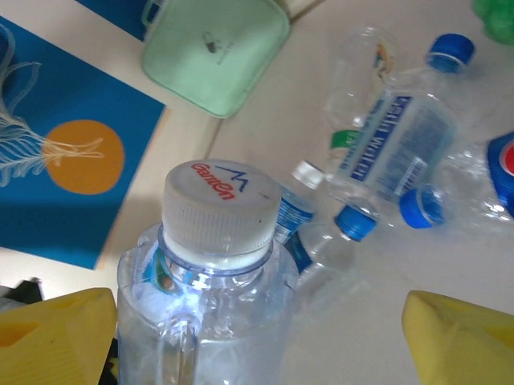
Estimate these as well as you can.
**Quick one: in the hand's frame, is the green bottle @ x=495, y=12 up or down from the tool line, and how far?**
up: 8.7 cm

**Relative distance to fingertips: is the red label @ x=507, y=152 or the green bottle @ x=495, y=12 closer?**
the red label

